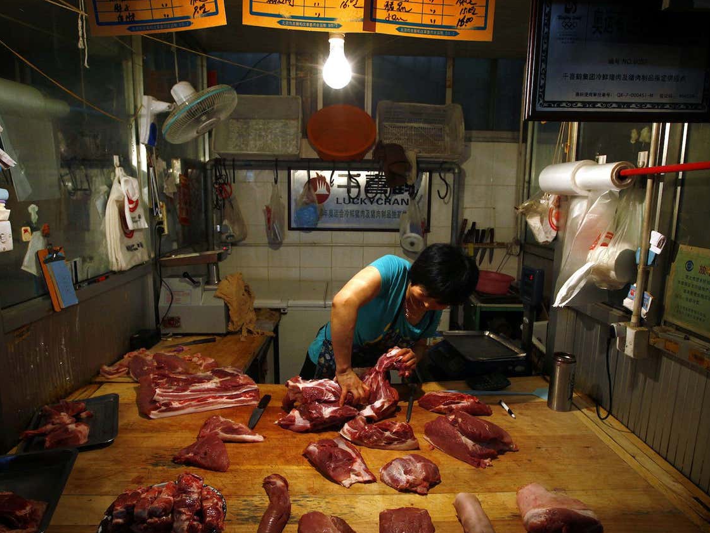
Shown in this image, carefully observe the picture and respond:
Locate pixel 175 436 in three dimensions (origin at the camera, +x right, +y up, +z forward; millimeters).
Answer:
(-920, -865, 2331)

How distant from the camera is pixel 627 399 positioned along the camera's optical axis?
2.55m

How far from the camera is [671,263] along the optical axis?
7.41ft

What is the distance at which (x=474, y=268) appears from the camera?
2.61m

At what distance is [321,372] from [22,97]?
2385 mm

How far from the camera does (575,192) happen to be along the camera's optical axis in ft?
8.87

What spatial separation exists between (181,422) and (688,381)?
8.06 ft

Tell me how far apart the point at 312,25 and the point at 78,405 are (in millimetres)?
2426

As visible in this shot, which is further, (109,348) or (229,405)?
(109,348)

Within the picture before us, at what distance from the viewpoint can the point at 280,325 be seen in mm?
4851

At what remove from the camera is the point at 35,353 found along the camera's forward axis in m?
2.44

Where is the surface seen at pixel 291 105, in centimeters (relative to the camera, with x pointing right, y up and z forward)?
(-71, 176, 512)

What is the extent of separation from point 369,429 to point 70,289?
1920 mm

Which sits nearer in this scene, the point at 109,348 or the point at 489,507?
the point at 489,507

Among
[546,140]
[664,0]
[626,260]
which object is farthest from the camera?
[546,140]

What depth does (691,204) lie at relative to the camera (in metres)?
2.16

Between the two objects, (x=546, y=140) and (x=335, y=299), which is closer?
(x=335, y=299)

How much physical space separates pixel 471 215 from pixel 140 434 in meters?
4.42

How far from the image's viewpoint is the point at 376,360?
10.8 ft

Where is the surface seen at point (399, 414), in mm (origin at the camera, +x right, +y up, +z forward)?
(249, -839, 2651)

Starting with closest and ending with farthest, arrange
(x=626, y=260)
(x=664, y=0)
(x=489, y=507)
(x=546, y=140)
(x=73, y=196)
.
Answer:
(x=664, y=0), (x=489, y=507), (x=626, y=260), (x=73, y=196), (x=546, y=140)

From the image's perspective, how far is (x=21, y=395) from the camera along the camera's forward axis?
7.65 ft

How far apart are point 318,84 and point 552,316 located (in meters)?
3.66
